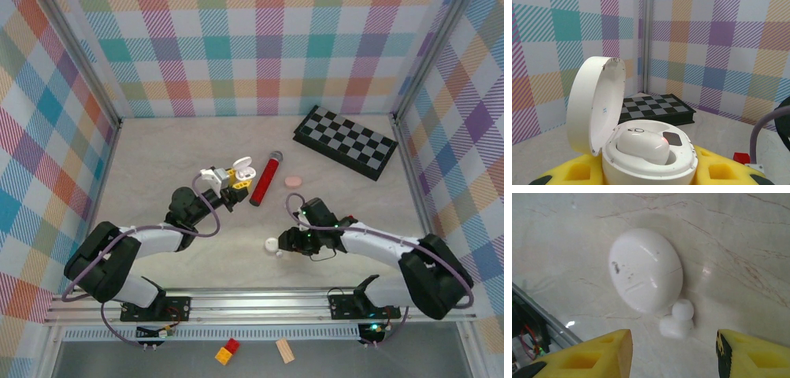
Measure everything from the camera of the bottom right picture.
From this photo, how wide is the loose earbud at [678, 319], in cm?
It measures about 1.3 cm.
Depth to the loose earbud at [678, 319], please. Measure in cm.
Looks like 11.3 cm.
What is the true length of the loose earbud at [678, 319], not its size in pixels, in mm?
I make the loose earbud at [678, 319] about 24 mm.
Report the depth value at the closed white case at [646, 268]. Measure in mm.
Somewhere near 100 mm.
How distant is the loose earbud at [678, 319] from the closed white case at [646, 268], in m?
0.036 m
